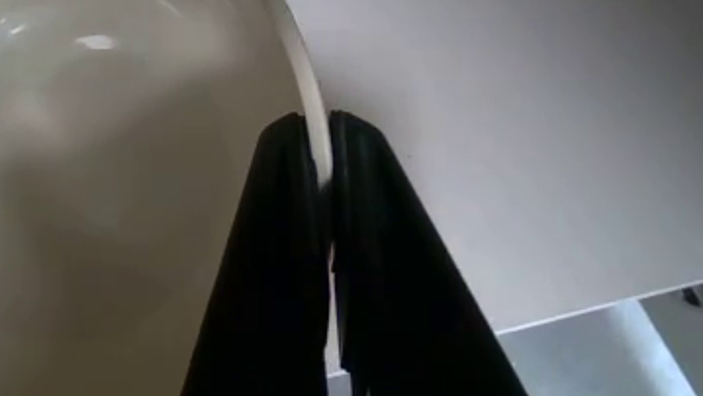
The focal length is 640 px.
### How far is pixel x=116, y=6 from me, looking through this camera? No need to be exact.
Approximately 0.17 m.

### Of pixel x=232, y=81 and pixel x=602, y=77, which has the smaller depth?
I'd say pixel x=232, y=81.

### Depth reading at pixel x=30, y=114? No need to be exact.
Estimated at 0.18 m.

